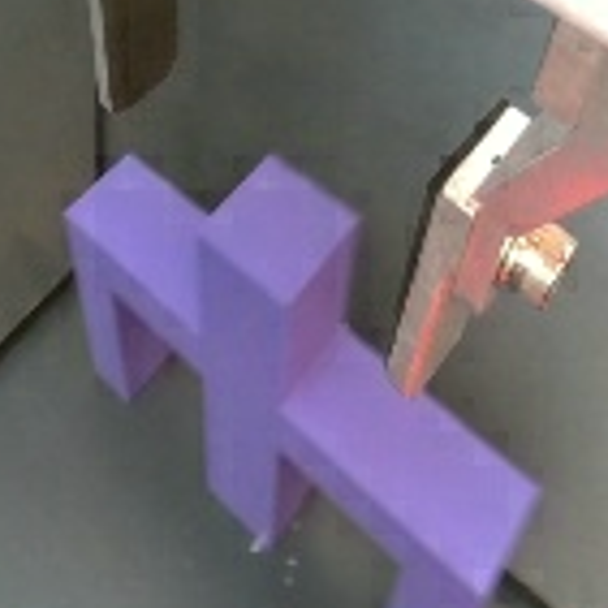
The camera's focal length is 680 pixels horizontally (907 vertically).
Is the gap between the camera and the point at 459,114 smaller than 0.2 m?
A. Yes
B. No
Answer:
B
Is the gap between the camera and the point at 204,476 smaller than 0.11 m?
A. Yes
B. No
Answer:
B
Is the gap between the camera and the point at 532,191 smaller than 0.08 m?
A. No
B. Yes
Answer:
A
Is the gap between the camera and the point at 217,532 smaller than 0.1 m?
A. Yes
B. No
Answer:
B
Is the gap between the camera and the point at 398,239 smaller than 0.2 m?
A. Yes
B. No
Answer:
B
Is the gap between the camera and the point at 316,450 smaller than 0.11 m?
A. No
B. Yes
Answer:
A
